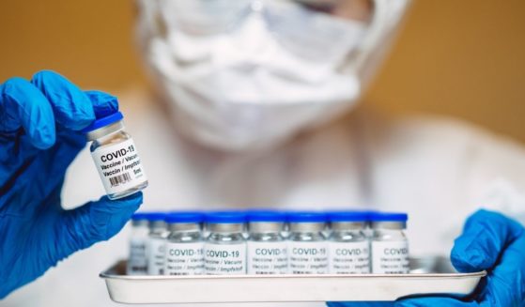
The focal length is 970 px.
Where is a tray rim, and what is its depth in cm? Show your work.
Position in the image: (259, 277)
Endpoints: (99, 274), (485, 274)
Apparent span = 485 - 99 = 386 px
True span ≈ 19.9 cm
Distance = focal length · true span / apparent span = 970 · 19.9 / 386 = 50.0 cm
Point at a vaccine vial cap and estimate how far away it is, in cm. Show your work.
Position in the image: (103, 122)
Endpoints: (82, 130), (122, 115)
Apparent span = √((122 - 82)² + (130 - 115)²) = 43 px
True span ≈ 2.2 cm
Distance = focal length · true span / apparent span = 970 · 2.2 / 43 = 49.6 cm
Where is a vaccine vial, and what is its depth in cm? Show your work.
Position in the image: (115, 157)
Endpoints: (102, 117), (130, 194)
Apparent span = √((130 - 102)² + (194 - 117)²) = 82 px
True span ≈ 4.1 cm
Distance = focal length · true span / apparent span = 970 · 4.1 / 82 = 48.5 cm
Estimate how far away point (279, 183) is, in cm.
70.4
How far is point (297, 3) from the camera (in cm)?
64.6
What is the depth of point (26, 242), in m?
0.54
